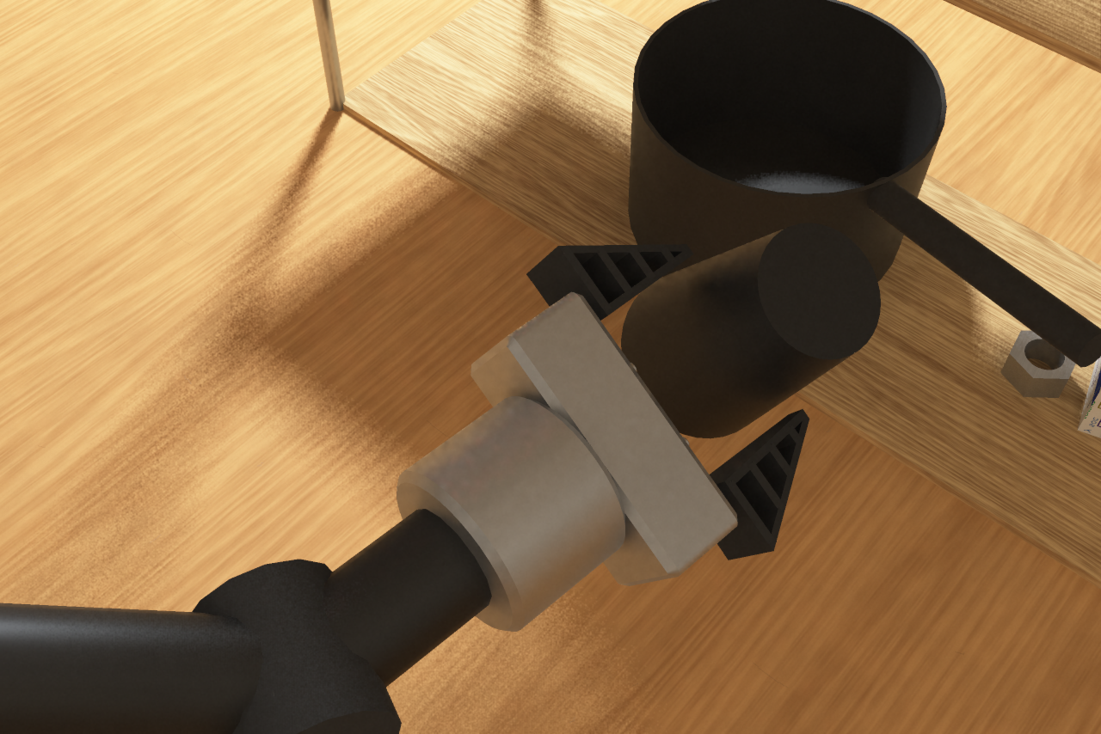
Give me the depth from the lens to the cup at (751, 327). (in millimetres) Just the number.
478
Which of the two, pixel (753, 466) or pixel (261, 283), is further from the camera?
pixel (261, 283)
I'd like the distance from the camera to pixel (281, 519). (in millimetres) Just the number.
770
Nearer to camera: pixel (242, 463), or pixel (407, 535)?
pixel (407, 535)
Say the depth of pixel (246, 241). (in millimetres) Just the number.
907
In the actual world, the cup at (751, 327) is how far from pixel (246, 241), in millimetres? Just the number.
522
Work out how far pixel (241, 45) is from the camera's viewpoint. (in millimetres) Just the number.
1037
